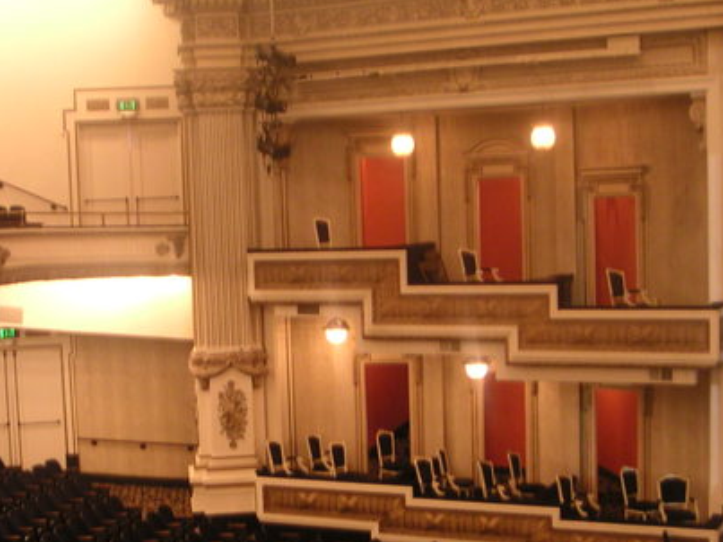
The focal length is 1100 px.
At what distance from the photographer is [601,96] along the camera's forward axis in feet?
39.6

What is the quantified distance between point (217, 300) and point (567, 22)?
16.2 ft

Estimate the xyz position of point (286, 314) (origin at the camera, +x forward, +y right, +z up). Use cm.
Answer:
(1275, -87, -51)

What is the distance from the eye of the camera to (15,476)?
13.0 meters

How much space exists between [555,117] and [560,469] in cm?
414

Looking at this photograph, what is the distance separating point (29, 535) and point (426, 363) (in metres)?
5.22

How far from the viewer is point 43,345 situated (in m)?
15.8

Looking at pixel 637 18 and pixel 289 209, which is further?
pixel 289 209

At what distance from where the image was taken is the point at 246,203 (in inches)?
512

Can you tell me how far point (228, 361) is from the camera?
12.8 meters

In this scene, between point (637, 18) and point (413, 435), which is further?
point (413, 435)

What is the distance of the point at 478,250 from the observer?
13.7 m

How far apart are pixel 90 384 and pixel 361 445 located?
4330 millimetres

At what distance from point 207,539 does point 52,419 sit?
17.7 feet

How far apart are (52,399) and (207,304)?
13.9 ft

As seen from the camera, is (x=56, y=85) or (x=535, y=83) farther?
(x=56, y=85)

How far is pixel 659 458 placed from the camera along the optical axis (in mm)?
12665

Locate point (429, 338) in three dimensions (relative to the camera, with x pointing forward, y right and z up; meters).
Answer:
(12.06, 0.74, -0.73)

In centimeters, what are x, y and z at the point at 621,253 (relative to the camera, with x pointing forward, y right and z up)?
(1315, 302, 19)

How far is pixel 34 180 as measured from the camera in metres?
15.0

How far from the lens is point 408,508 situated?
40.3 feet
